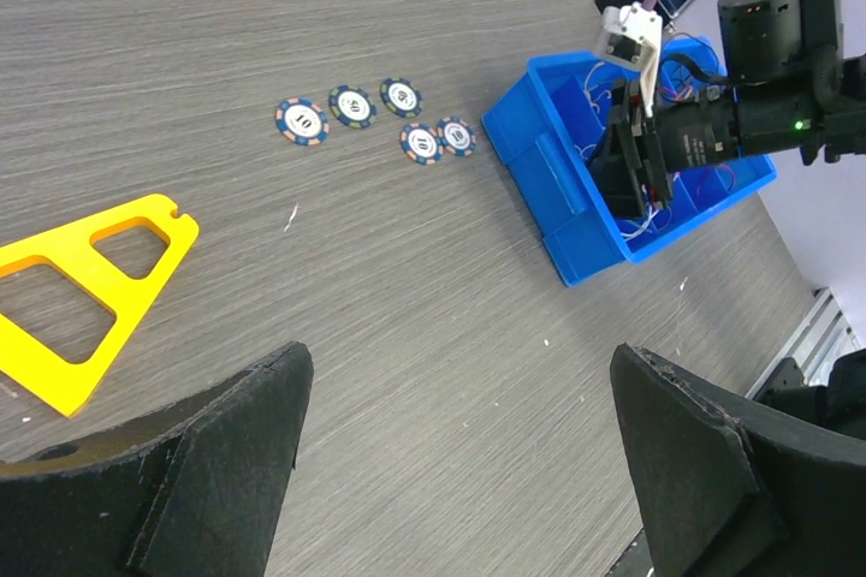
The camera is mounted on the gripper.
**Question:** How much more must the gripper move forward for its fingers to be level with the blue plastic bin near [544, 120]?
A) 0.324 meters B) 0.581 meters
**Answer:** A

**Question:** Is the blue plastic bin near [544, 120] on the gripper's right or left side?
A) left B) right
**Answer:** B

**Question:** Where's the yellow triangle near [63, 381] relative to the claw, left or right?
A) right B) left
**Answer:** B

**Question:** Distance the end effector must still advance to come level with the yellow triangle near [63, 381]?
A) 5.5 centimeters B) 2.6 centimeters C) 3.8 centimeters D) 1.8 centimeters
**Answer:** A

